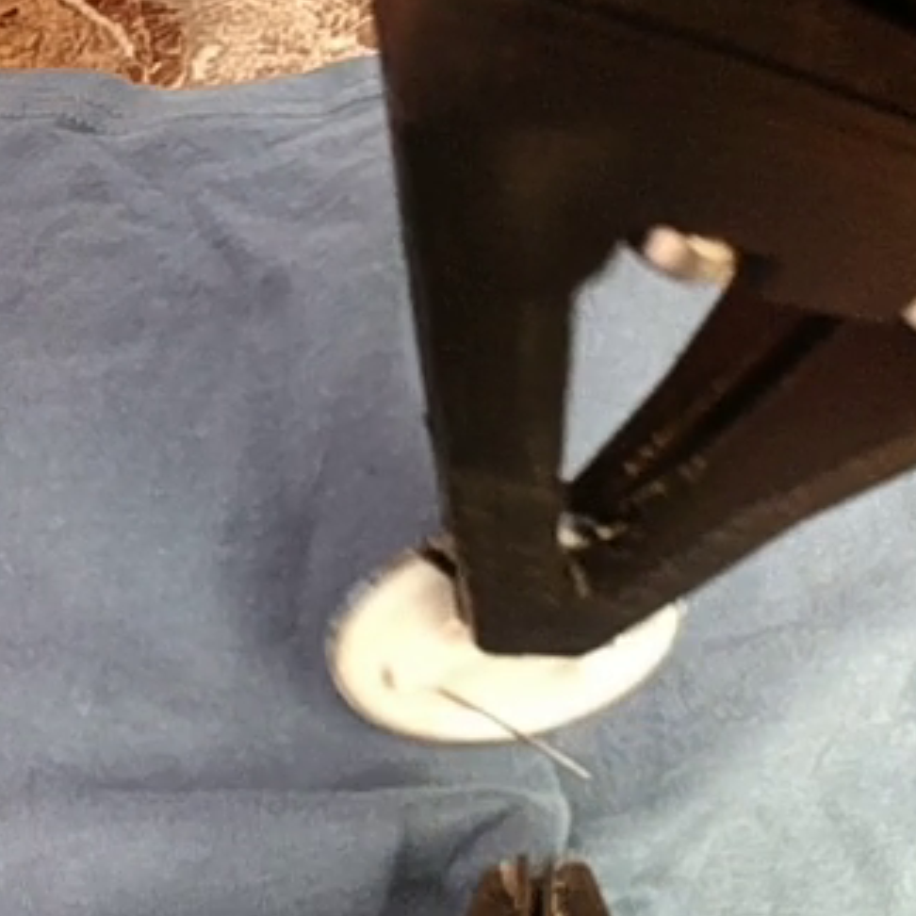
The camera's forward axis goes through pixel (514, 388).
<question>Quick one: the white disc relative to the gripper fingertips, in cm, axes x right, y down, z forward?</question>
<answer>-1.5, -2.3, 1.6</answer>
